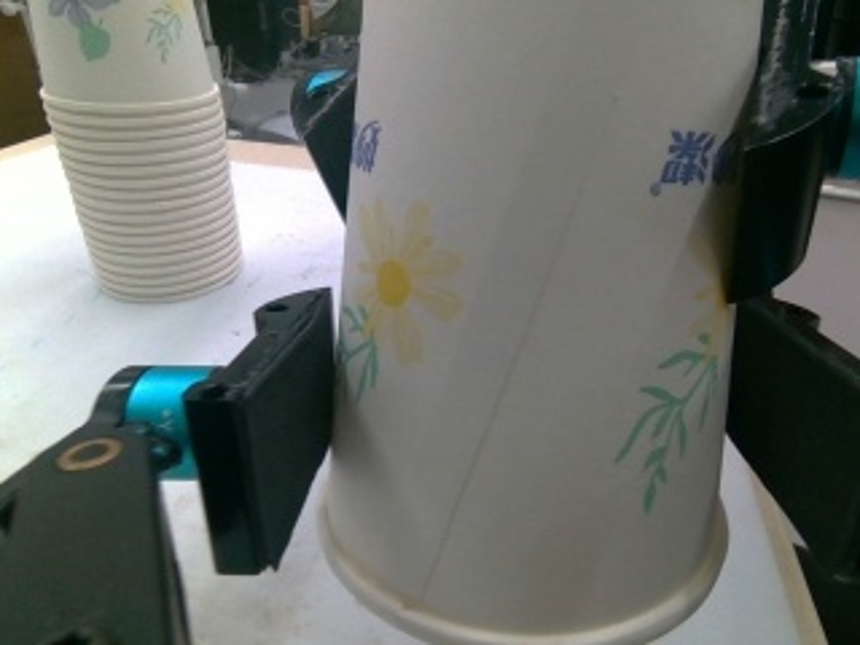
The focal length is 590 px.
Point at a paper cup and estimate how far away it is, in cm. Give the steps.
Location: (525, 517)
Edge pixels: (343, 304), (729, 329)
Size in pixels = √((729 − 343)² + (329 − 304)²) = 387 px
True size ≈ 5.1 cm
Depth = focal length × true size / size in pixels = 590 × 5.1 / 387 = 7.8 cm
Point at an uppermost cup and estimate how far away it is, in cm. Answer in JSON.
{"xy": [122, 52], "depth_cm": 23.2}
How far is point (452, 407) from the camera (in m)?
0.072
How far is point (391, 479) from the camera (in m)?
0.078
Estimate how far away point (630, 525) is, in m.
0.075
